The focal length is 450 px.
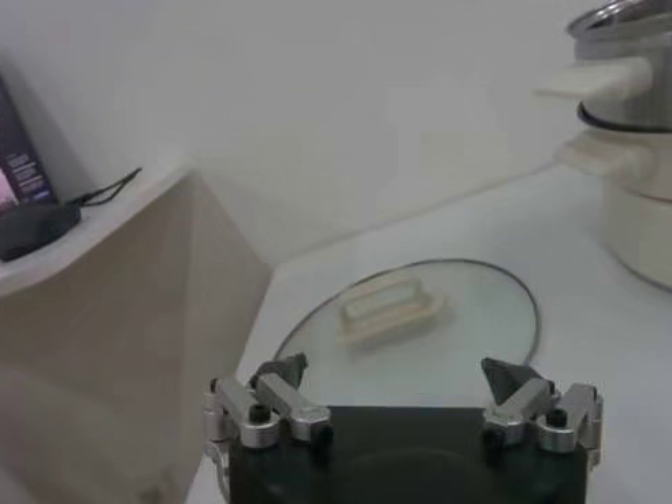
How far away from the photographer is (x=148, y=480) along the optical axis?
994mm

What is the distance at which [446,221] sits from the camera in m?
0.647

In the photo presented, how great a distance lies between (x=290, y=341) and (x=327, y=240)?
0.852ft

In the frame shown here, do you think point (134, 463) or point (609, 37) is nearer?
point (609, 37)

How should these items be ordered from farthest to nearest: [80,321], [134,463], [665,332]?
1. [134,463]
2. [80,321]
3. [665,332]

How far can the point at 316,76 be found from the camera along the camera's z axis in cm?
64.9

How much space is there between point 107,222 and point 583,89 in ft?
1.552

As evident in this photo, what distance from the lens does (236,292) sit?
0.801 meters

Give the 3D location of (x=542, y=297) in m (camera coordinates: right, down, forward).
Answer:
(0.200, 0.044, 0.418)

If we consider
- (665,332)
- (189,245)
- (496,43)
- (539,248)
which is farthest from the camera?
(189,245)

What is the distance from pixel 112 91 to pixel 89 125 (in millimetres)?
67

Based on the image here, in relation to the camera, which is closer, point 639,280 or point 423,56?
point 639,280

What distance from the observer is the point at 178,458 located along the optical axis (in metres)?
0.963

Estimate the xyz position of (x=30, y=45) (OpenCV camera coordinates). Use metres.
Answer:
(-0.422, -0.286, 0.665)

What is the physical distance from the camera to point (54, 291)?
81.8 cm

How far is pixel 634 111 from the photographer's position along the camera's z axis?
291mm

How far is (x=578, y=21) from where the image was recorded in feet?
1.238

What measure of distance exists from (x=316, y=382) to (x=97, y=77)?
547 millimetres

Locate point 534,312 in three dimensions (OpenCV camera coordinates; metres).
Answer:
(0.183, 0.056, 0.398)

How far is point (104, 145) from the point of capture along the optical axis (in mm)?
715

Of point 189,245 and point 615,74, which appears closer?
point 615,74

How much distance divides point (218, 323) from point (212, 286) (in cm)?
7.4

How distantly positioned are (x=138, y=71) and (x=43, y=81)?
14.1 centimetres
